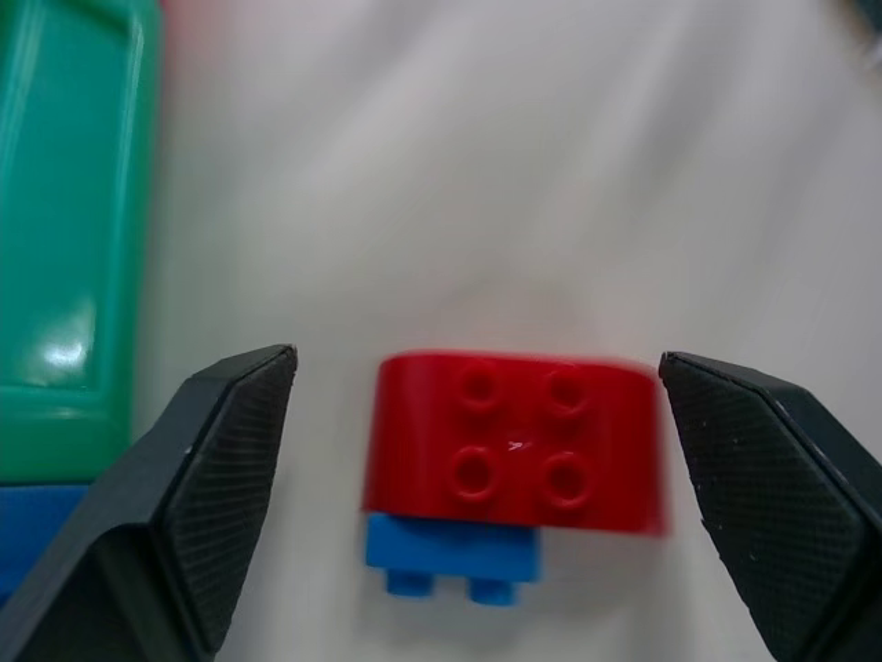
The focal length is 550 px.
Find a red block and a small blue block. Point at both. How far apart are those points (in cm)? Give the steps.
Red block: pixel (514, 442), depth ≈ 9.8 cm
Small blue block: pixel (449, 563), depth ≈ 9.8 cm
Offset across the image ≈ 2.5 cm
Depth offset = 9.8 - 9.8 = 0.0 cm
Distance = √(offset across the image² + depth offset²) = √(2.5² + 0.0²) = 2.5 cm
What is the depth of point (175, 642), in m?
0.063
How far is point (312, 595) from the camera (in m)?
0.108
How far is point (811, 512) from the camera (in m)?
0.064
